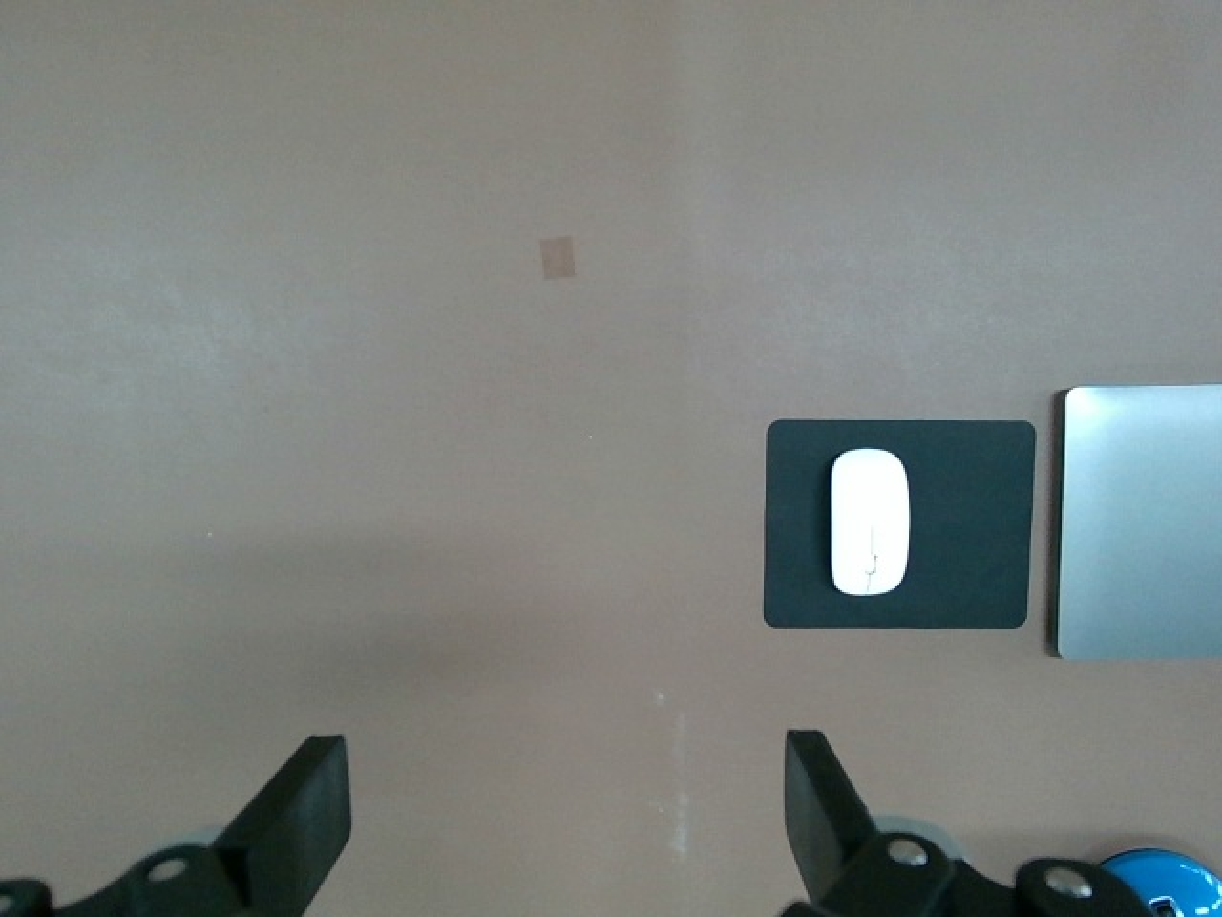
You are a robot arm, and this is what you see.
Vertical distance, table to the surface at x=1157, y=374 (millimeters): 0
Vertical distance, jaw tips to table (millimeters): 410
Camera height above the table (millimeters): 566
